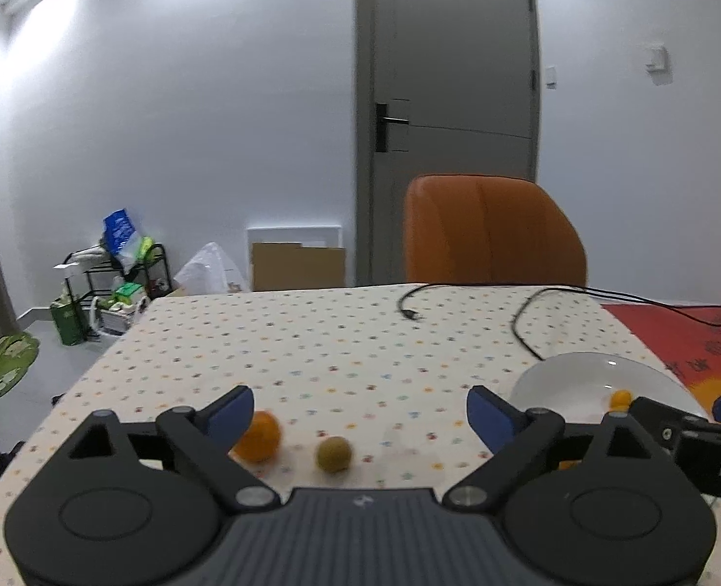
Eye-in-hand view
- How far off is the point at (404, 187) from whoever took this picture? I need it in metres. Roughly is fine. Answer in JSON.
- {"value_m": 1.6}
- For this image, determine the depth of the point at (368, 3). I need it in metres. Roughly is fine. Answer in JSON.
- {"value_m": 1.3}
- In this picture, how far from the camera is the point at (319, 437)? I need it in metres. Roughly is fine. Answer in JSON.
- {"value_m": 0.3}
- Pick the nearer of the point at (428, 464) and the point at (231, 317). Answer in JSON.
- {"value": "point at (428, 464)"}
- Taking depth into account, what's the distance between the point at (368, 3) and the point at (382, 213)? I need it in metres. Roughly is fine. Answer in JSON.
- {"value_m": 1.0}
